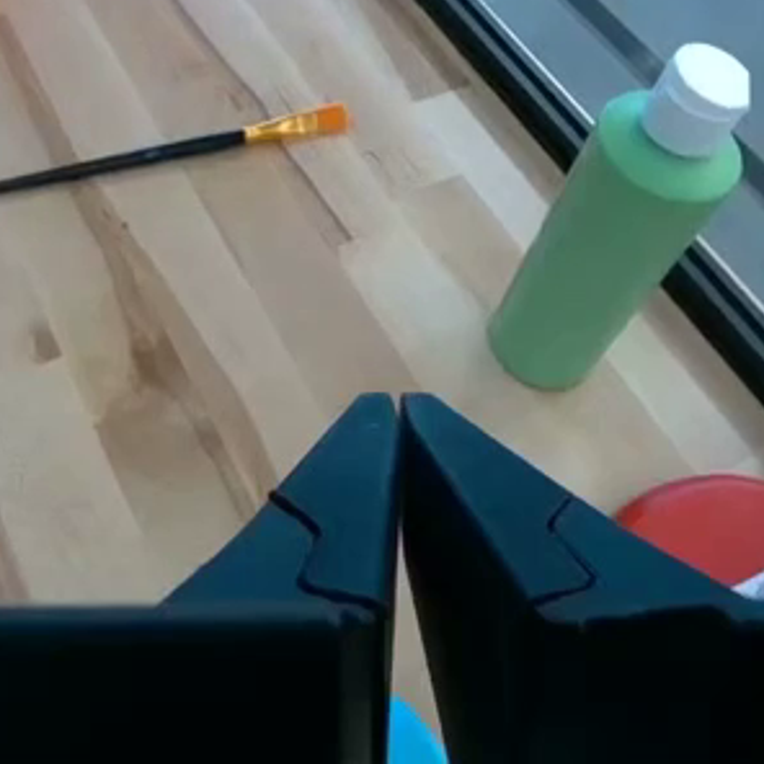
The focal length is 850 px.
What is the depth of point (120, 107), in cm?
43.9
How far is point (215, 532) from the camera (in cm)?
32.3
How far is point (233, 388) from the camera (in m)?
0.358
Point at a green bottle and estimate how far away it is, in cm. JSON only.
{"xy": [656, 166], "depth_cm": 26.7}
